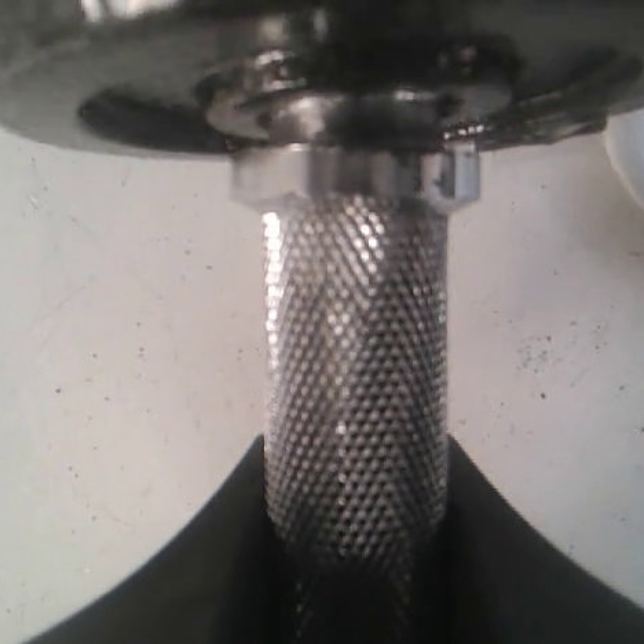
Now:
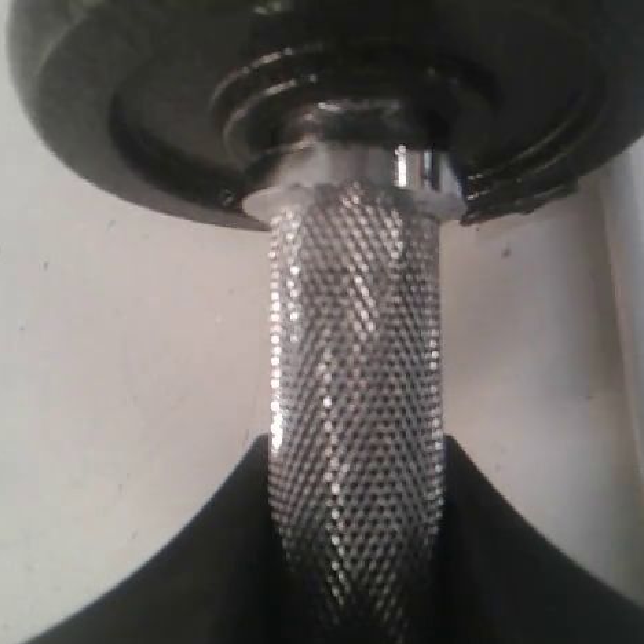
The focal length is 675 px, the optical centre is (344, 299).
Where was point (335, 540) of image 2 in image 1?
moved
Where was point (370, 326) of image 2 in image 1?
moved
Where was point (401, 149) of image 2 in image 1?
moved
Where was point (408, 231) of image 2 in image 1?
moved
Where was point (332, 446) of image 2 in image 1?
moved
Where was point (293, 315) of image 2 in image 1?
moved
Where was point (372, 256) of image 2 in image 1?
moved
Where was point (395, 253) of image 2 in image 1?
moved
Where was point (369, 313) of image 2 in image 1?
moved
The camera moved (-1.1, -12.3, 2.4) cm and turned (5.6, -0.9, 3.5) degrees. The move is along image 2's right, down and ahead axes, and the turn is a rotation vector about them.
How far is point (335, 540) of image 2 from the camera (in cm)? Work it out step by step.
Same point in image 1: it moved, so can't triangulate
Depth by eye: about 8.1 cm
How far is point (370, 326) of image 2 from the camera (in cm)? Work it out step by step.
Same point in image 1: it moved, so can't triangulate
Depth by eye: about 8.3 cm
